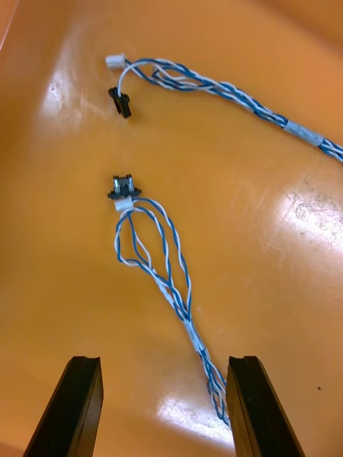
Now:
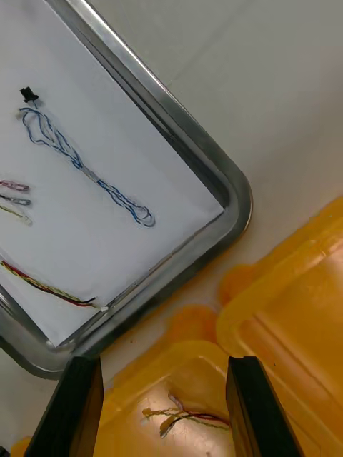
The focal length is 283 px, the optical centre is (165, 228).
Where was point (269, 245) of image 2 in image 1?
out of view
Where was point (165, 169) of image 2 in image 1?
out of view
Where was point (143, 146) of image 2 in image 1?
out of view
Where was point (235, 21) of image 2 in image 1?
out of view
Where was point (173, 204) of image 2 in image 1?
out of view
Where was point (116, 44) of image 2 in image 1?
out of view
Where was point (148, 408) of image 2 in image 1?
out of view
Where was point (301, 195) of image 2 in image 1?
out of view
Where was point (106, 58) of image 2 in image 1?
out of view
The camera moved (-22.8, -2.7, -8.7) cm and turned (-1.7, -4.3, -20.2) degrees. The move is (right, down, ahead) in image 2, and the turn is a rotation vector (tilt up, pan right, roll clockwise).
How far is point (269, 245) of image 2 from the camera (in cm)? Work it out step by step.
Same point in image 1: out of view, so can't triangulate
Estimated depth ≈ 24.4 cm
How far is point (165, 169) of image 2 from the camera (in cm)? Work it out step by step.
Same point in image 1: out of view, so can't triangulate
Estimated depth ≈ 23.6 cm
